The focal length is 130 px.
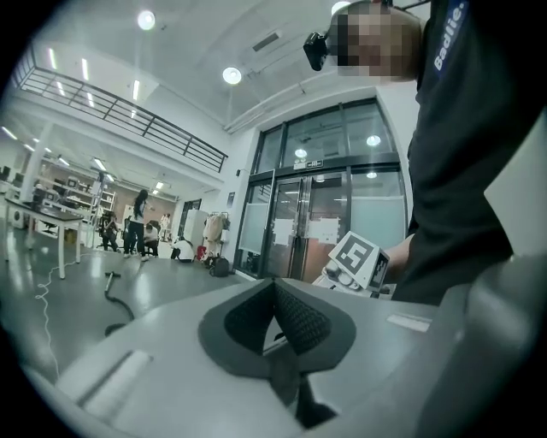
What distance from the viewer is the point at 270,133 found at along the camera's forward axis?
3819mm

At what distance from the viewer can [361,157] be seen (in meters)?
1.902

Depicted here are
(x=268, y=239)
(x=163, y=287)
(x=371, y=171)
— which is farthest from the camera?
(x=268, y=239)

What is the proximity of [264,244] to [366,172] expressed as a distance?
247.5 centimetres

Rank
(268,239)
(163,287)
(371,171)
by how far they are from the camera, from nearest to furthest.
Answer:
1. (163,287)
2. (371,171)
3. (268,239)

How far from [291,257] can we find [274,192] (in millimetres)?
1498

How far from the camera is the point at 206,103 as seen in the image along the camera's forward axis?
3.325 meters

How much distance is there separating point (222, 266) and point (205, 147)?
3749 mm

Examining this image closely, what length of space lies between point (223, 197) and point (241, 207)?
0.831m

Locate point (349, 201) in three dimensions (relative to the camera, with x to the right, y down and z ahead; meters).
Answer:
(1.308, -0.243, 1.964)

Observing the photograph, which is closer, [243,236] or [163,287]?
[163,287]

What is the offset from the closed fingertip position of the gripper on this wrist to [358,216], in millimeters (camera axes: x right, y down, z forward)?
(1403, -39, 1763)

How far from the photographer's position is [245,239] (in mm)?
3339

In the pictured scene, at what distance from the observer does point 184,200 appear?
22.550 ft

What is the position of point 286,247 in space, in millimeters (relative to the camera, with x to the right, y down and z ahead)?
(301, 641, 2552)

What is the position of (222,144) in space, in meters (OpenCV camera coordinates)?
(-1.809, -2.649, 4.236)

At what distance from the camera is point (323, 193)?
2308 millimetres

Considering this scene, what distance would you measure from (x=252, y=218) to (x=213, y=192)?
2.182m

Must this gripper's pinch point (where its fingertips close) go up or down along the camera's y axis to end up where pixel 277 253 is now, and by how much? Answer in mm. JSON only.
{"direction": "down", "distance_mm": 740}

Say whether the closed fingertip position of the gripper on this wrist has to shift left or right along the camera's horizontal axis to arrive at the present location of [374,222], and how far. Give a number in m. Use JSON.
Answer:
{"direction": "right", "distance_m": 1.600}

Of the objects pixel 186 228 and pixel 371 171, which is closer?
pixel 371 171

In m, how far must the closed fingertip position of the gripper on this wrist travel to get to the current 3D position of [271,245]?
2.741

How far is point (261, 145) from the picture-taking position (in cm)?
389.5

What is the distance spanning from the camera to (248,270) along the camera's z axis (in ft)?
10.209

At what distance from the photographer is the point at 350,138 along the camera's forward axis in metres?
2.207

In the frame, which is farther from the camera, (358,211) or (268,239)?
(268,239)

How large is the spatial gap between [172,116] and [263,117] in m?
2.862
